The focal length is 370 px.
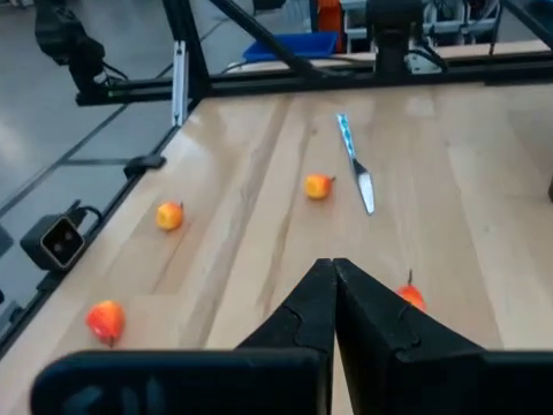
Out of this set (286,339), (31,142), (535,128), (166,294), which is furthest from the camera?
(31,142)

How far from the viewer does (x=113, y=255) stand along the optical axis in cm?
42.1

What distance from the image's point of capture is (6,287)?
5.296 feet

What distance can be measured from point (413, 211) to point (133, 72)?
11.176ft

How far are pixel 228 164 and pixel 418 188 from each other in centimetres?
25.9

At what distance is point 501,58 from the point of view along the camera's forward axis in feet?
2.037

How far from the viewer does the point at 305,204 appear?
437 millimetres

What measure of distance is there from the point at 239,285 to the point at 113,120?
9.262 ft

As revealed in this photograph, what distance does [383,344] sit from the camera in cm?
6.0

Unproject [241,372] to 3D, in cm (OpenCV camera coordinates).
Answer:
(-0.3, 1.5, 3.5)

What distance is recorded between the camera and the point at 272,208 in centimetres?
44.1

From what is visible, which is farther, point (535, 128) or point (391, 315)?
point (535, 128)

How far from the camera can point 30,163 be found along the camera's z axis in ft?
8.142

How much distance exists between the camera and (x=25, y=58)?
447.1 cm

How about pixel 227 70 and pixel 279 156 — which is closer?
pixel 279 156

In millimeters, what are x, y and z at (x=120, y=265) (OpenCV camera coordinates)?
(-167, 62, 406)

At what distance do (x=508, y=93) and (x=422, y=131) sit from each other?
0.179 m

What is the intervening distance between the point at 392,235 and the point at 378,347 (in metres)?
0.330

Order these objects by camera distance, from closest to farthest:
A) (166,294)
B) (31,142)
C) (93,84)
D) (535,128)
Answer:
(166,294)
(535,128)
(93,84)
(31,142)

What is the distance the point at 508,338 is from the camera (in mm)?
275

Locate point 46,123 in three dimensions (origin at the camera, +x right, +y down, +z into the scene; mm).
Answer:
(-1785, -650, 2960)

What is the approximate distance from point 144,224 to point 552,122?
1.814ft

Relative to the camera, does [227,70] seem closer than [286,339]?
No
